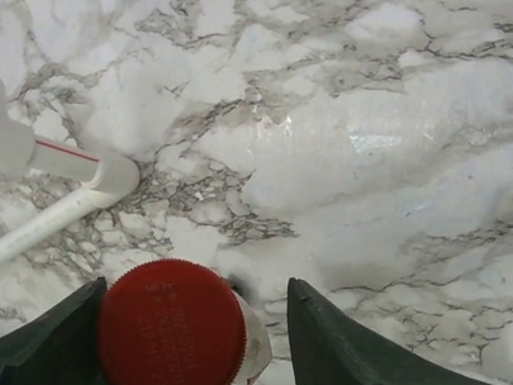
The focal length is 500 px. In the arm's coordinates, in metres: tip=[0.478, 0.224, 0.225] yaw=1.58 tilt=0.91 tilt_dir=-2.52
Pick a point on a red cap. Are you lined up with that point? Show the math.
Red cap: at (170, 334)
Spot straight below the gripper: (198, 290)
Offset right in the image: about 0.011 m (as if seen from straight overhead; perspective puts the point's pixel left of the landing spot)
Offset up in the image: about -0.003 m
Image right, in the arm's axes = (cos(yaw), sin(yaw)) = (cos(1.58), sin(1.58)) = (-0.009, 1.000)
Image up, in the arm's axes = (-sin(yaw), cos(yaw)) = (-1.000, -0.009)
Move = offset right * image right + offset up * image up = 0.011 * (-0.009, 1.000) + (-0.003) * (-1.000, -0.009) = (0.003, 0.011) m
New position = tip + move = (0.478, 0.224) + (0.003, 0.011) = (0.481, 0.235) m
Length of the move = sqrt(0.003^2 + 0.011^2) = 0.011 m
Lined up (within 0.02 m)? 0.011 < 0.02, so yes
